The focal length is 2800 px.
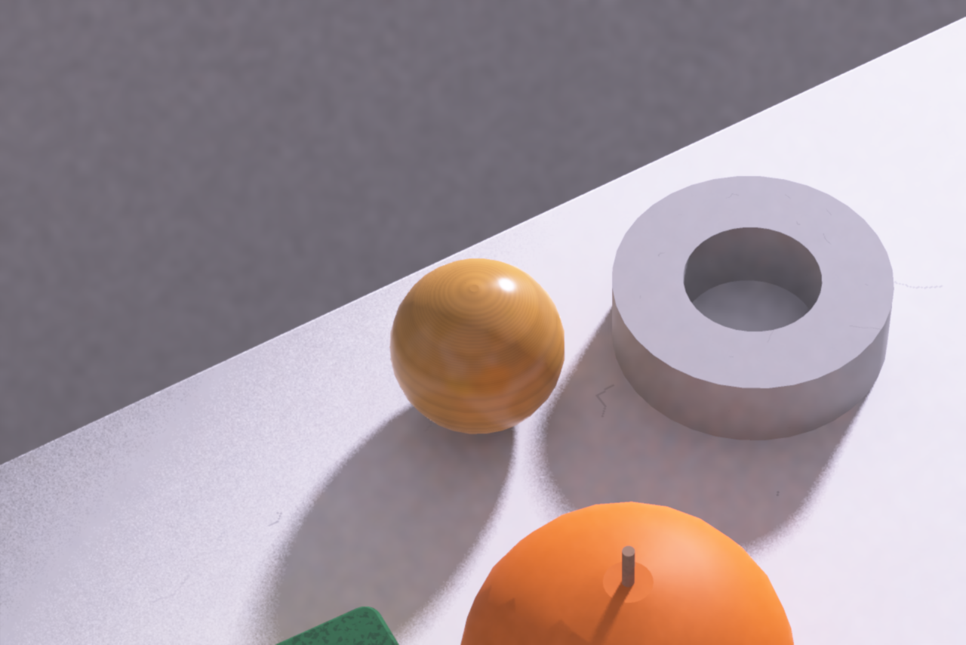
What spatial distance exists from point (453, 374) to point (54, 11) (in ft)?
1.345

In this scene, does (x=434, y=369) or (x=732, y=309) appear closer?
(x=434, y=369)

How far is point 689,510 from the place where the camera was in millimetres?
627

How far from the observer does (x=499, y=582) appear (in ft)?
1.811

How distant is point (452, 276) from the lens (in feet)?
2.042

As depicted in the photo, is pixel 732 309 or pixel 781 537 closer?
pixel 781 537

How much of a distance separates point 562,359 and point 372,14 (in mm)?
459

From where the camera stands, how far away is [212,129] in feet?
3.487

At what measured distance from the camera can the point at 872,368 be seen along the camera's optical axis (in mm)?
642

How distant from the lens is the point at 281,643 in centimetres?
56.5

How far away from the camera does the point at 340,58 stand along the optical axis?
107.4cm

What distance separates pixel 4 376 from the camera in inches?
43.10

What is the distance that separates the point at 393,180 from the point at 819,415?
52.2 centimetres

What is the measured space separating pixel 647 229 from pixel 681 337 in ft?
0.110

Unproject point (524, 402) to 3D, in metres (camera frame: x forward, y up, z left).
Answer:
(0.622, -0.018, -0.009)

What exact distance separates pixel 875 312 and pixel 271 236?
1.697 ft

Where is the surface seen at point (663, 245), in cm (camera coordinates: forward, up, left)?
(65.3, 1.8, -4.2)

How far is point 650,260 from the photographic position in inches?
25.58

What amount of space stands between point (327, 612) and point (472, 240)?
0.592 meters

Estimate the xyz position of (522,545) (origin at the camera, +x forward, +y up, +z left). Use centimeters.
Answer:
(55.8, -4.5, -0.8)
